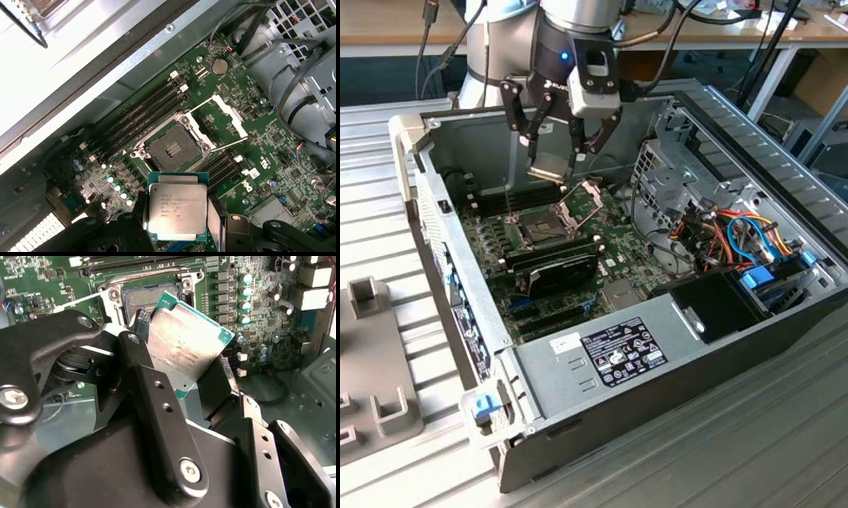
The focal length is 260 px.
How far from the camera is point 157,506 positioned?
0.200ft

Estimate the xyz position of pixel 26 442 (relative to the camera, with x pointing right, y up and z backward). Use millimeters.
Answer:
(-36, -15, -65)

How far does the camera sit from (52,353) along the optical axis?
0.085 meters

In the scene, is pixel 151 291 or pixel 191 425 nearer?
pixel 191 425

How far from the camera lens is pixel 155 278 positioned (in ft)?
0.829

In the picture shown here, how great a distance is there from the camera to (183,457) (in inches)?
2.70

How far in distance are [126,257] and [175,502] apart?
231 millimetres

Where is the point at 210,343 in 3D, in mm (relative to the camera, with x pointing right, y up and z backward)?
(24, 22, -151)

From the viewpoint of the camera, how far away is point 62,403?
0.306m

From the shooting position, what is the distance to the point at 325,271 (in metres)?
0.233

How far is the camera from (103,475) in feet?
0.200

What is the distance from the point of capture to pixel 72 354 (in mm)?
102

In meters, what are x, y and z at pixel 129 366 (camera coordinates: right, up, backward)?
(-0.014, 0.006, -0.098)

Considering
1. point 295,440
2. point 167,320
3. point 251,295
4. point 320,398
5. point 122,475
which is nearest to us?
point 122,475

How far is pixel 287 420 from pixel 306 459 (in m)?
0.152

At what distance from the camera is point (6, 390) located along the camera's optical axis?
2.43 inches

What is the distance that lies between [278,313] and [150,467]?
0.262 metres

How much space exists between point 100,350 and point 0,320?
23.7cm

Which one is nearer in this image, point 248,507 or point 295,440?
point 248,507

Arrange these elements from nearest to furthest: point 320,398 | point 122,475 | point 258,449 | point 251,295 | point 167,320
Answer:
point 122,475
point 258,449
point 167,320
point 320,398
point 251,295

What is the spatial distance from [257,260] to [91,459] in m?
0.253

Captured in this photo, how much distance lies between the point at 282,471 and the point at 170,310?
0.094 meters

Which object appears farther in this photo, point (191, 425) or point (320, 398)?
point (320, 398)
